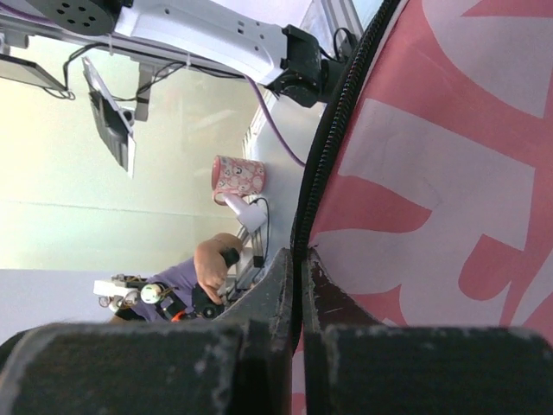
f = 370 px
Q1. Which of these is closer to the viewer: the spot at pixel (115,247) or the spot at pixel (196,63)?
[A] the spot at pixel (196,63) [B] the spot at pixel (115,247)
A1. A

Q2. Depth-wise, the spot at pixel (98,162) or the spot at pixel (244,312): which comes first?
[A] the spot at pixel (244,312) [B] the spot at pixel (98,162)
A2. A

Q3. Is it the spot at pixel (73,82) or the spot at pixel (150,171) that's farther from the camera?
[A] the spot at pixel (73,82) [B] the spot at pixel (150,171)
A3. B

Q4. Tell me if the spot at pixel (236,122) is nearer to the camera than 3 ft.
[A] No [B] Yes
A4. A

